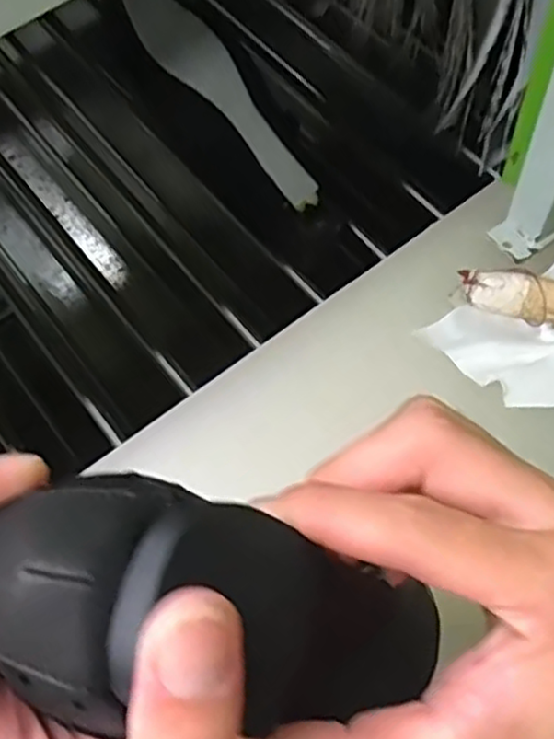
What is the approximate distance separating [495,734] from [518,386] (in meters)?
0.29

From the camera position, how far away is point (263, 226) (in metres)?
0.59

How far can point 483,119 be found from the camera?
0.57 m

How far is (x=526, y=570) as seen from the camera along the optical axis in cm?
18.0

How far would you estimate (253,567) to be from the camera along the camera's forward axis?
0.21 metres

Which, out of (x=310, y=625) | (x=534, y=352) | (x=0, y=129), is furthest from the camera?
(x=0, y=129)

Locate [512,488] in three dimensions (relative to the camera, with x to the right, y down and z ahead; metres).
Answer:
(0.068, 0.034, 0.199)

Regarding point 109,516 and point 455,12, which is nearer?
point 109,516

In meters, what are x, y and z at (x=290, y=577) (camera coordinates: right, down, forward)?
(0.004, 0.064, 0.210)

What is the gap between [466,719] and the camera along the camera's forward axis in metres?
0.19

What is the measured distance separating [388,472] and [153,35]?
1.651 feet

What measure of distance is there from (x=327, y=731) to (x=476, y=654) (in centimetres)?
5.0

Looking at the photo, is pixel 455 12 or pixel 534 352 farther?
pixel 455 12

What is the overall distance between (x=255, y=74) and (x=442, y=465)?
0.48 m

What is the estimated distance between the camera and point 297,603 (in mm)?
208

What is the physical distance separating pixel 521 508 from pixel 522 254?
33.9cm

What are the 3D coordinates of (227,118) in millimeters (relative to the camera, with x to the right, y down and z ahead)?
(-38, -196, 580)

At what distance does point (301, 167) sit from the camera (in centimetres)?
57.3

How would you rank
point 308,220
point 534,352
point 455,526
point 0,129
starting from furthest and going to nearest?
point 0,129, point 308,220, point 534,352, point 455,526

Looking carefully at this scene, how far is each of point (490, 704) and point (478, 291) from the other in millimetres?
332

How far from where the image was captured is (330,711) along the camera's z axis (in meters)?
0.20

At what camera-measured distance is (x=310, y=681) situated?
0.20 metres

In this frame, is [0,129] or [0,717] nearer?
[0,717]
